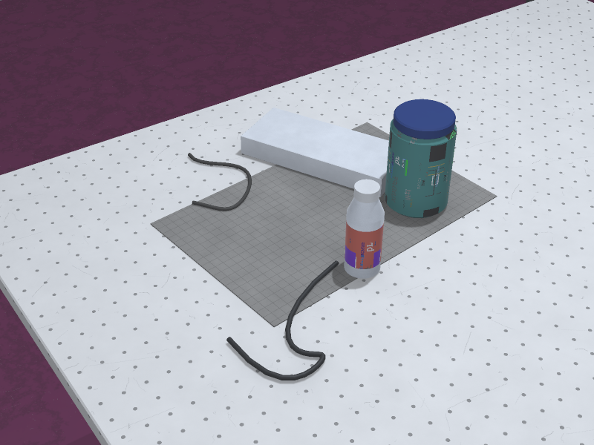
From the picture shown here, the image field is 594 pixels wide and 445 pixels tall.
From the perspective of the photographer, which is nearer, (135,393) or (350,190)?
(135,393)

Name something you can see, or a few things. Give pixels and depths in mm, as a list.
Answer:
- bottle (364, 231): 1079 mm

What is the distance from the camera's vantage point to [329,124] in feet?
4.432

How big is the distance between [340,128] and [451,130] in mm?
230

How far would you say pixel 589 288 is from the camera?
1113 mm

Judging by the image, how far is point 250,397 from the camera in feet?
3.192

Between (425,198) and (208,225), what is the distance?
28.8 cm

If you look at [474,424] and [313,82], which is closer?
[474,424]

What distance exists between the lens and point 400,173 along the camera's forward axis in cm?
118.4

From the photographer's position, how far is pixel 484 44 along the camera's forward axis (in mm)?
1635

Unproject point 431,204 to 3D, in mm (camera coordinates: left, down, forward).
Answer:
(-176, -24, 1203)

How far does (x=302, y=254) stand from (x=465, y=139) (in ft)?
1.213

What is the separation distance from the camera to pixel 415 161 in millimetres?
1162

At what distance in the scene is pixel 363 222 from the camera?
3.518 ft

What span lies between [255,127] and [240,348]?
42.9 centimetres

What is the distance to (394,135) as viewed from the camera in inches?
45.85

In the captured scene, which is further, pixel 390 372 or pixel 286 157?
pixel 286 157

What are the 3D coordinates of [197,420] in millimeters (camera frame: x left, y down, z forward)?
(102, 205, 947)
